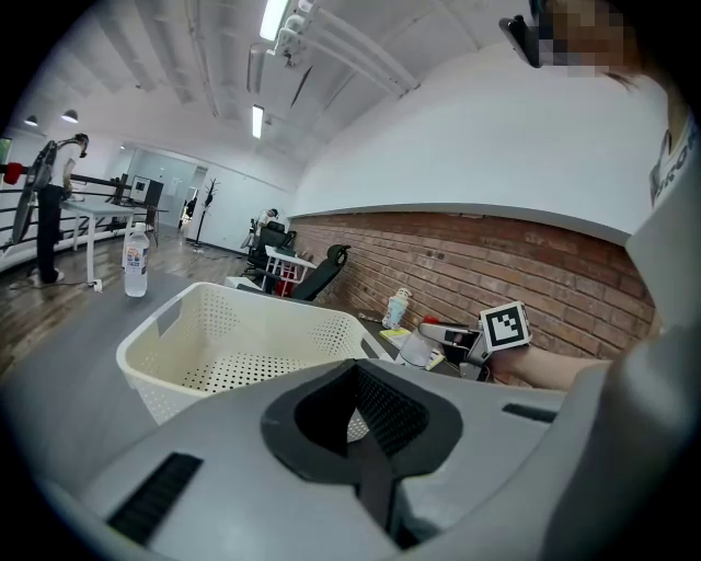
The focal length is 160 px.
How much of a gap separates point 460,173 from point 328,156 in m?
2.747

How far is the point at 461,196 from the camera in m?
0.612

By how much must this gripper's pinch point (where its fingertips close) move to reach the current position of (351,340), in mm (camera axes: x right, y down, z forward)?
(-9, 95, 273)

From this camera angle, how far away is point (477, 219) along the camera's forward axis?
662mm

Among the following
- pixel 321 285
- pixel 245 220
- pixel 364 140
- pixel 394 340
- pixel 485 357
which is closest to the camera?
pixel 485 357

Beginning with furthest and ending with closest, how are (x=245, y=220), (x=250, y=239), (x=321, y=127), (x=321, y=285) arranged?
(x=245, y=220) > (x=250, y=239) > (x=321, y=127) > (x=321, y=285)

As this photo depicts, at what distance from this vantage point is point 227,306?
0.299m

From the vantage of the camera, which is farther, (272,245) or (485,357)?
(272,245)

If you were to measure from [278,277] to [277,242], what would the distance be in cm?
192.7

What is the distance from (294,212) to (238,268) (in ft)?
5.830

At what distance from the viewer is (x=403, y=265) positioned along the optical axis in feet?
3.228

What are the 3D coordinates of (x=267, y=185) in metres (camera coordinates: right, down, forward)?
(-2.320, -2.569, 3.959)

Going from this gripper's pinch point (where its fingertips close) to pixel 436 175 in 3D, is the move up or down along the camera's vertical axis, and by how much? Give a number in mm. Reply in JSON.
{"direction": "up", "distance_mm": 594}

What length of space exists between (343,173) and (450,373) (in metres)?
2.054

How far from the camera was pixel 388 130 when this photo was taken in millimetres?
1196

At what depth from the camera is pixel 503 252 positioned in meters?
0.549

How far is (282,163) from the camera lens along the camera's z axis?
3.929m

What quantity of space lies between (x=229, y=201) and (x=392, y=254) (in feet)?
15.524

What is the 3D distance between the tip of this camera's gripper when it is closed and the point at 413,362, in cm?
26.4

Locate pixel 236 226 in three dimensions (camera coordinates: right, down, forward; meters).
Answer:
(-3.151, -1.423, 3.882)

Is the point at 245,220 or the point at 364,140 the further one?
the point at 245,220

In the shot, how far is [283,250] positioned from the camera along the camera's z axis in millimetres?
2037

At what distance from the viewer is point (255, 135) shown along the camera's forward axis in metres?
2.635

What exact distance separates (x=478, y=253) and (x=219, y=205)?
17.356 feet

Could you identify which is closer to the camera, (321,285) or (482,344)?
(482,344)

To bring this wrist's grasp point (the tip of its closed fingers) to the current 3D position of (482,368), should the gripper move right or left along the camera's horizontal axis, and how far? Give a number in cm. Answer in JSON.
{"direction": "right", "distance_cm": 21.2}

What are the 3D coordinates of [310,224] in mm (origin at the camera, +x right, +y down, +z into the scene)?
(-706, -934, 2728)
